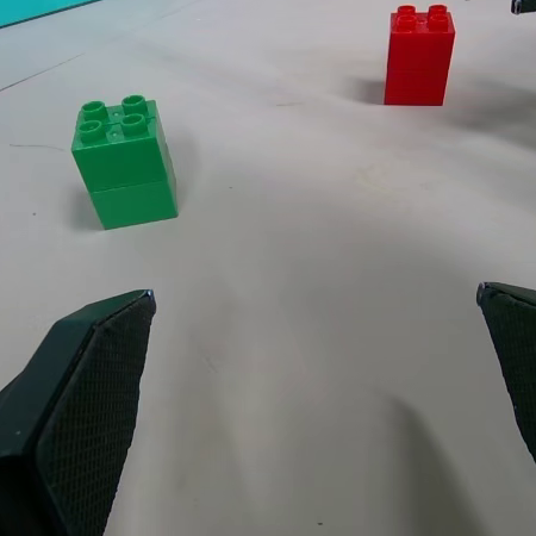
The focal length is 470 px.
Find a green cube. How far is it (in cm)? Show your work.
Pixel: (124, 160)
Endpoints: (113, 106), (133, 224)
Size in the image = √((133 − 113)² + (224 − 106)²) = 120 px
Actual size ≈ 4.7 cm
Depth = focal length × actual size ÷ size in the image = 470 × 4.7 ÷ 120 = 18.4 cm
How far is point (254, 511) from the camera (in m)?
0.112
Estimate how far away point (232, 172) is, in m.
0.219
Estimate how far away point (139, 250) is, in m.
0.187
